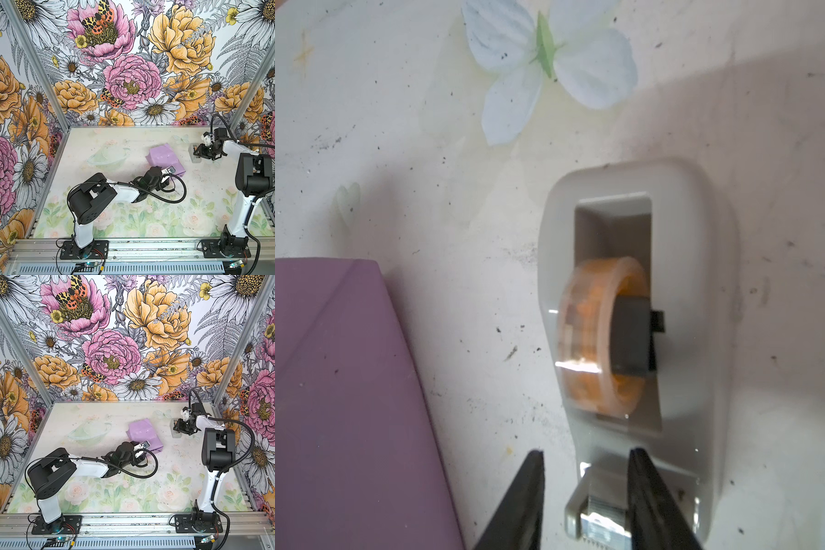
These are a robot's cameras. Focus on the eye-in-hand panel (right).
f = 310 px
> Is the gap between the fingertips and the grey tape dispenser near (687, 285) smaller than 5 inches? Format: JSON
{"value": true}
